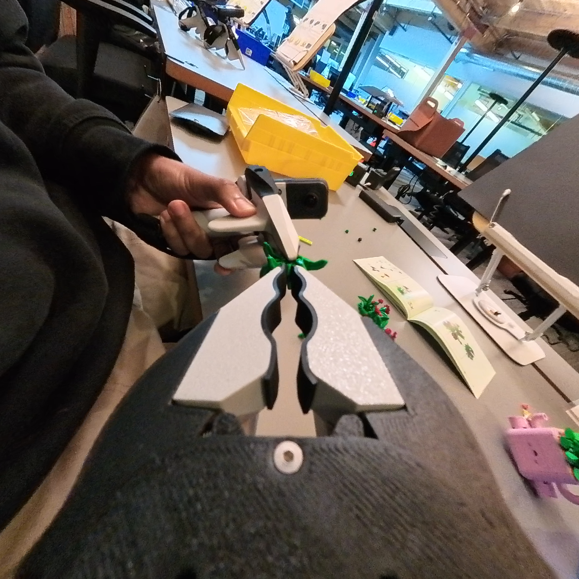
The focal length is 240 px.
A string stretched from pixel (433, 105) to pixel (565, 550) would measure 261 cm.
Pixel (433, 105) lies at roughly 196 cm from the camera.
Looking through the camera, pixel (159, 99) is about 64 cm away.
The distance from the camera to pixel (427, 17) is 495 cm.
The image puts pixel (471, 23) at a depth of 478 cm.
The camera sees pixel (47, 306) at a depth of 13 cm.
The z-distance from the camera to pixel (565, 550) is 23 cm.
